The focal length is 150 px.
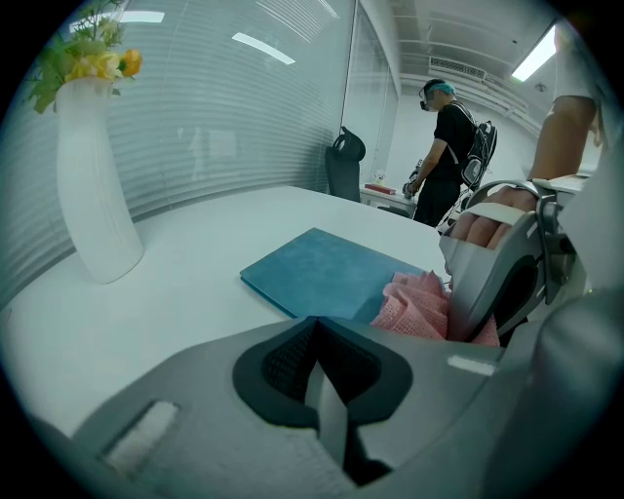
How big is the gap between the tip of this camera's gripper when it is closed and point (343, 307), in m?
0.033

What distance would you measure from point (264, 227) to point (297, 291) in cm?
17.1

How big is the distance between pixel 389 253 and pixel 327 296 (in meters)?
0.158

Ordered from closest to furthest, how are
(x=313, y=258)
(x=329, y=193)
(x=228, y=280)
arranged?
(x=228, y=280) < (x=313, y=258) < (x=329, y=193)

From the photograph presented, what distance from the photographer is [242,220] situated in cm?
29.0

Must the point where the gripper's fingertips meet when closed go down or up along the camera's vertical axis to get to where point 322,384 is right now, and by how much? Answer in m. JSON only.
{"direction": "down", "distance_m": 0.042}

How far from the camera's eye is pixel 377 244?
0.263 metres

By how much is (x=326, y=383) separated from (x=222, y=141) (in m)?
0.591

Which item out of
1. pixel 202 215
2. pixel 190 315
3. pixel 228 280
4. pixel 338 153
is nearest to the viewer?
pixel 190 315

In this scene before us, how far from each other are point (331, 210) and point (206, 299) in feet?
1.186

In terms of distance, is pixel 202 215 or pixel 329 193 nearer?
pixel 202 215

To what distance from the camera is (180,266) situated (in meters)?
0.155

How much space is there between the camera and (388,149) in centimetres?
200.9

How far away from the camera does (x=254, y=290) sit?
0.145 m

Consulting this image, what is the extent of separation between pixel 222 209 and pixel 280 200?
0.174 meters

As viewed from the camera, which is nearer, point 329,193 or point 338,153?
point 338,153

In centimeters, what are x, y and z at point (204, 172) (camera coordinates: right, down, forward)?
(-33.1, -23.4, 36.2)

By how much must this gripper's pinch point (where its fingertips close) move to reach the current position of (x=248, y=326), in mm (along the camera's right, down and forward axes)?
(-63, 14, 3)

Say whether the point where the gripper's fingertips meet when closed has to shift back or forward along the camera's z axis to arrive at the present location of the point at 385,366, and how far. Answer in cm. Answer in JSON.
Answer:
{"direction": "back", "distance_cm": 6.5}

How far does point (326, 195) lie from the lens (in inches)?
22.12

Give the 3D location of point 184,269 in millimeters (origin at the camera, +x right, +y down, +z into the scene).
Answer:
(-163, 27, 153)

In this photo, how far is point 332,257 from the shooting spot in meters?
0.198

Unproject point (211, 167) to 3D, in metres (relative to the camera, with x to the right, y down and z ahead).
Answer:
(-0.315, -0.254, 0.372)

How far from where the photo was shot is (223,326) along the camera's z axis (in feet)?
0.353

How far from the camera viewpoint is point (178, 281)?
135 mm

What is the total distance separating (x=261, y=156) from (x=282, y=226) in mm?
412
